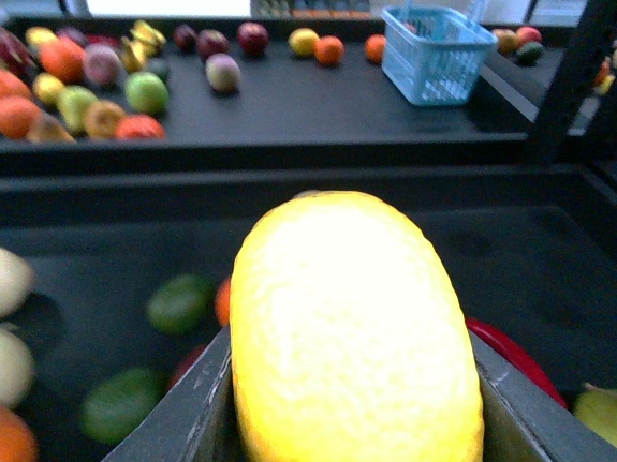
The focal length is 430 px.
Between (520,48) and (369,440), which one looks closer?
(369,440)

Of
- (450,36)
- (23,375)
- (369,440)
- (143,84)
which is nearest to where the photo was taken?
(369,440)

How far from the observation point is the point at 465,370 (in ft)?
0.247

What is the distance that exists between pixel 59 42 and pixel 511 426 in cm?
120.7

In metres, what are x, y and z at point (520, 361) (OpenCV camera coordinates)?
(0.233, 0.143, 0.462)

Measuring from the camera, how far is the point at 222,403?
0.071 m

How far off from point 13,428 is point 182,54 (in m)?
1.139

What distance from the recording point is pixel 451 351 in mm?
75

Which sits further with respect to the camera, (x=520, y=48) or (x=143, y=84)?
(x=520, y=48)

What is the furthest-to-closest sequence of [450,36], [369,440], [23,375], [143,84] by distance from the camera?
[450,36], [143,84], [23,375], [369,440]

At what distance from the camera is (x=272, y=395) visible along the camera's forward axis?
6.9 cm

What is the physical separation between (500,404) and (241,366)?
4.5 centimetres

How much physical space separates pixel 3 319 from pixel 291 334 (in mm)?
534

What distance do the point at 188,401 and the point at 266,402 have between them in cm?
1.3

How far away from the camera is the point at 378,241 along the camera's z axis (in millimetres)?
81

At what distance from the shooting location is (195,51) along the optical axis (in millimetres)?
1270

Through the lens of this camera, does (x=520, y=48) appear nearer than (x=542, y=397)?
No

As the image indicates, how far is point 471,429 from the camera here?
7.3 centimetres

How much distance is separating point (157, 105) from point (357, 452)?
38.16 inches

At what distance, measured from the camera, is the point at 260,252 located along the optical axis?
8.4 cm

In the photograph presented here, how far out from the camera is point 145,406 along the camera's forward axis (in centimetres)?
37.2

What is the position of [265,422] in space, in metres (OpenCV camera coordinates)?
(-0.007, 0.032, 0.070)

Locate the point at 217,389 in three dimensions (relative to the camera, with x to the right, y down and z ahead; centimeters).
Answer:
(-1.5, 2.6, 7.0)
